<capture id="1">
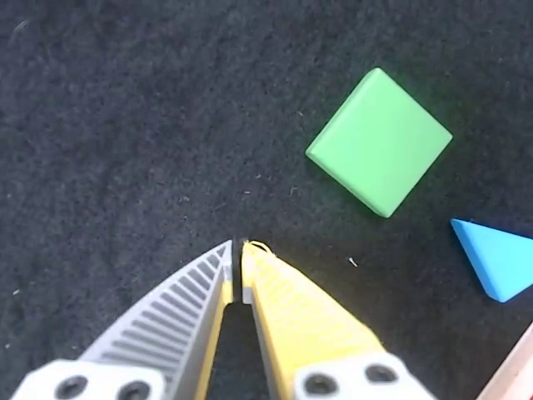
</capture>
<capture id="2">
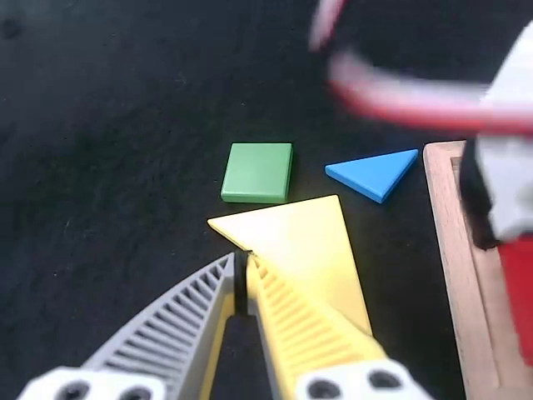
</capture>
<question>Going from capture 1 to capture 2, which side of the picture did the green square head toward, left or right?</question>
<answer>Left.</answer>
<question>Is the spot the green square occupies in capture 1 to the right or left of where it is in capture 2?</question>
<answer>Right.</answer>
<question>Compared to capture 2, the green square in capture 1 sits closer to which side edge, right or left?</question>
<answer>Right.</answer>
